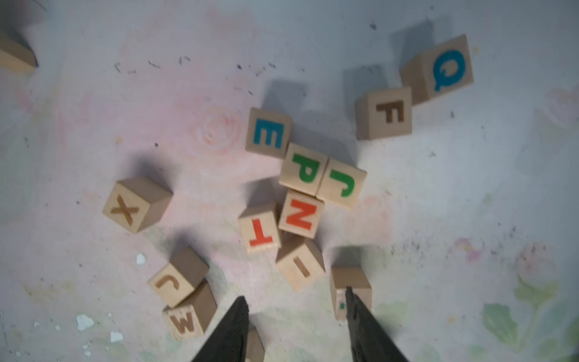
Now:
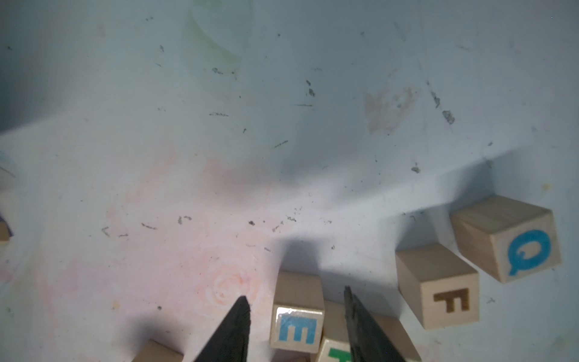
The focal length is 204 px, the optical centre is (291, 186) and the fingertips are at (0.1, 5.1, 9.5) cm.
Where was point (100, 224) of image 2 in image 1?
[113, 60]
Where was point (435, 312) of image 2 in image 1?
[377, 121]
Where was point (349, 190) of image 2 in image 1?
[320, 42]
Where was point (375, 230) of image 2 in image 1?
[339, 80]
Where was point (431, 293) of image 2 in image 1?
[374, 103]
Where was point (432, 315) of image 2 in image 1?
[375, 125]
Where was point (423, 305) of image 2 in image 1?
[369, 114]
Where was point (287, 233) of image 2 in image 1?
[268, 78]
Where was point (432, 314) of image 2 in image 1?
[375, 123]
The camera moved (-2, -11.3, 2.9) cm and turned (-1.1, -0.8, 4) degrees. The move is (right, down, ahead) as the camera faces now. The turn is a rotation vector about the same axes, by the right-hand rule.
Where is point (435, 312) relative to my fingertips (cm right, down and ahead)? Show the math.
Same point in image 1: (377, 121)
Lens distortion: small
Without the rotation = (377, 121) rotated by (1.1, 0.8, -4) degrees = (376, 110)
Parallax in y = 110 - 312 = -202 px
Pixels from centre = 110 - 186 = -76 px
Depth = (focal length * move down - pixels from centre * move ahead) / parallax = (204 * (-11.3) - (-76) * 2.9) / (-202) = (-2305.2 - (-220.4)) / (-202) = -2084.8 / (-202) = 10.3 cm
Right of the camera: about 7.3 cm
Down from the camera: about 6.0 cm
Offset = (right, down, depth) - fingertips = (7.3, 6.0, 10.3) - (0.1, 5.1, 9.5) = (7.2, 0.9, 0.8) cm
Would closing now pinch that exact spot? no
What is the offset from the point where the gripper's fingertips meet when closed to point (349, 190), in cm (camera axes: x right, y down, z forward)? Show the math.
Same point in image 1: (320, 42)
Lens distortion: small
Without the rotation = (320, 42) rotated by (1.1, 0.8, -4) degrees = (313, 34)
Parallax in y = 34 - 190 = -156 px
Pixels from centre = 34 - 186 = -152 px
Depth = (focal length * move down - pixels from centre * move ahead) / parallax = (204 * (-11.3) - (-152) * 2.9) / (-156) = (-2305.2 - (-440.8)) / (-156) = -1864.4 / (-156) = 12.0 cm
Right of the camera = (x - centre x) * depth / focal length = (349 - 291) * 12.0 / 204 = 3.4 cm
Down from the camera = (y - centre y) * depth / focal length = (190 - 186) * 12.0 / 204 = 0.2 cm
Offset = (right, down, depth) - fingertips = (3.4, 0.2, 12.0) - (0.1, 5.1, 9.5) = (3.3, -4.9, 2.5) cm
Would closing now pinch that exact spot? no
